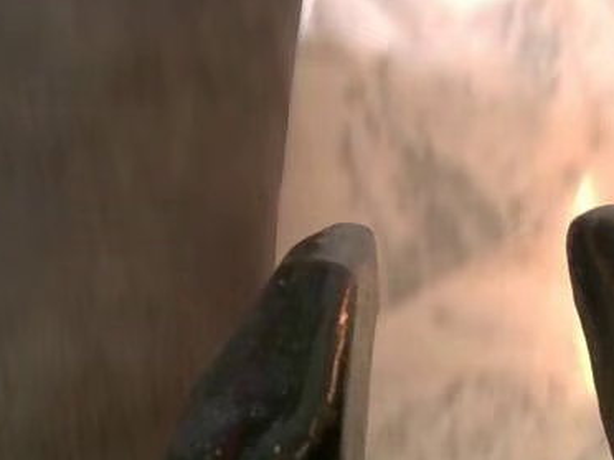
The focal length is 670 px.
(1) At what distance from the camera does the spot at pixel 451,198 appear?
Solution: ~80.6 cm
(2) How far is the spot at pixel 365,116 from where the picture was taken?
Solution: ~83.3 cm
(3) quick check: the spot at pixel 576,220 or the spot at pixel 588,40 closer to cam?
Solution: the spot at pixel 576,220
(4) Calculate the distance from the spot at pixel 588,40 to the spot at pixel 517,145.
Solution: ~19.1 cm
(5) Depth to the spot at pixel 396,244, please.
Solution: ~78.9 cm
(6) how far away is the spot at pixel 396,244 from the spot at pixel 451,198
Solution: ~9.1 cm
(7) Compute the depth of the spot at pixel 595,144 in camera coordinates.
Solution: ~82.1 cm
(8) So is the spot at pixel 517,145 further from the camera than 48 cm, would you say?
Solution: yes
